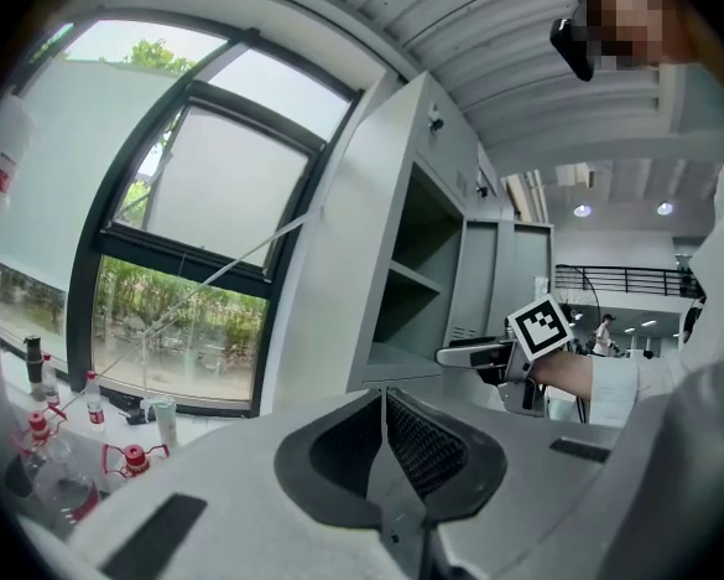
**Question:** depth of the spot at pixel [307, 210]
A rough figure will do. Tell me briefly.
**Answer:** Close to 910 mm.

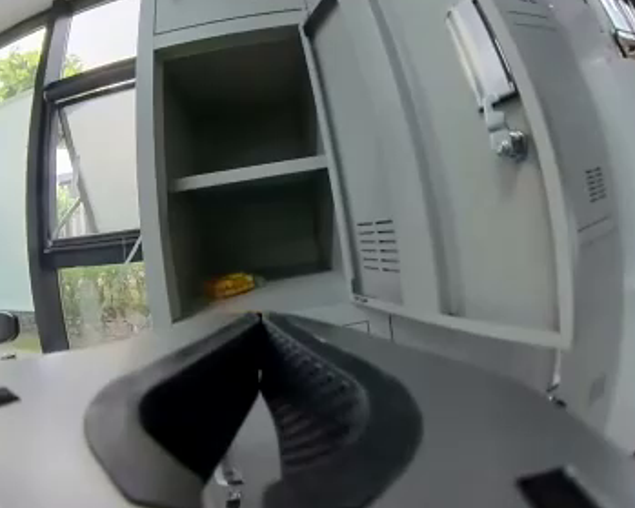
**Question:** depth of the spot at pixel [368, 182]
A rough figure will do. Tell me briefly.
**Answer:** Close to 322 mm.

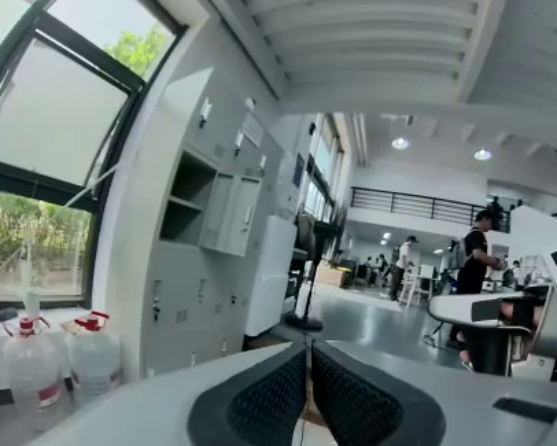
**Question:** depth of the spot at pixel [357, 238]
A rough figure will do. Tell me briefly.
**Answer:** Close to 5232 mm.

